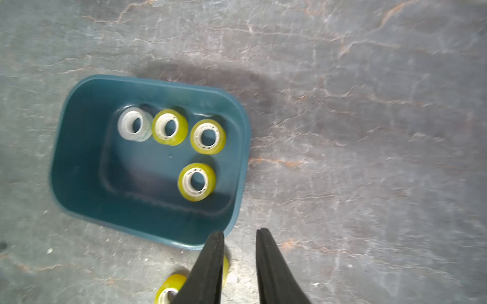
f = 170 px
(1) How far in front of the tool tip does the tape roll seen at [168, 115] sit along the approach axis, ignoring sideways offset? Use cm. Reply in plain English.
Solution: The approach-axis offset between the TCP and the tape roll seen at [168, 115] is 18.1 cm.
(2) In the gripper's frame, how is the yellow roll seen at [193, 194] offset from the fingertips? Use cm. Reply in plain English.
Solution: Measured from the fingertips in the end effector's frame, the yellow roll seen at [193, 194] lies 6.5 cm to the left, 7.0 cm down and 12.0 cm forward.
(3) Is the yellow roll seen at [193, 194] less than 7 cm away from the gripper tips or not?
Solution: no
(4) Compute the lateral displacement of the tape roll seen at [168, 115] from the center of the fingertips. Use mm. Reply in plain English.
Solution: The left-right offset of the tape roll seen at [168, 115] with respect to the end effector is 107 mm to the left.
